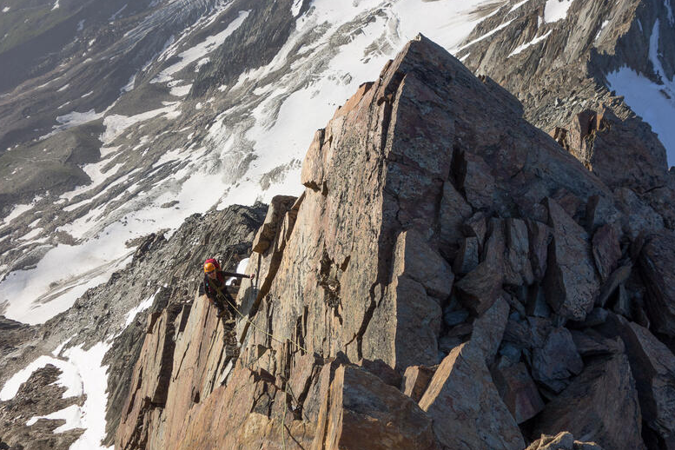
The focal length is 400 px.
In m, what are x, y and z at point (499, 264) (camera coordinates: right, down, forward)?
(4.03, 0.98, 9.90)

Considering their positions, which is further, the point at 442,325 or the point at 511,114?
the point at 511,114

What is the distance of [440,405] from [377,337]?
289 cm

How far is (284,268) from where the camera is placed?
47.1 ft

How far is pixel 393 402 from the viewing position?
5.93 metres

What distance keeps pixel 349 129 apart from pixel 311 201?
2778 millimetres

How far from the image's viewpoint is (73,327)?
1713 inches

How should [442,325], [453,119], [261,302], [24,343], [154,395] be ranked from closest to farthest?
[442,325], [453,119], [261,302], [154,395], [24,343]

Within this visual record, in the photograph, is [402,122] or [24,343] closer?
[402,122]

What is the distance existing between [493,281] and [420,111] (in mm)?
5241

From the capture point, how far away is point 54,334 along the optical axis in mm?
44291

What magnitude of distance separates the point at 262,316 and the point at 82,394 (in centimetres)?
2693

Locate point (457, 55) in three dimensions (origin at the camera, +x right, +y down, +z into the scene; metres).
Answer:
(21.00, -29.78, 70.07)

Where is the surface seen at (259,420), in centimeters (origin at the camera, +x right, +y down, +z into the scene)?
(-152, 380, 768)

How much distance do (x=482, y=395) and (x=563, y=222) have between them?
6.28m

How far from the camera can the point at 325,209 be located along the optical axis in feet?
41.7

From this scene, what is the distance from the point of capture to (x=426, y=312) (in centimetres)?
932

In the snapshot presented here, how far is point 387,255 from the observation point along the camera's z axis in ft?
33.8

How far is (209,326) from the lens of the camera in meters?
16.7

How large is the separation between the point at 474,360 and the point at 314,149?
9.19 meters

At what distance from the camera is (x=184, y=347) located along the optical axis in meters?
18.3

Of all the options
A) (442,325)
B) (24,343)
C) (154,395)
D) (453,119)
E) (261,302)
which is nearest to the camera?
(442,325)

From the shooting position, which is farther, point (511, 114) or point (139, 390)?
point (139, 390)
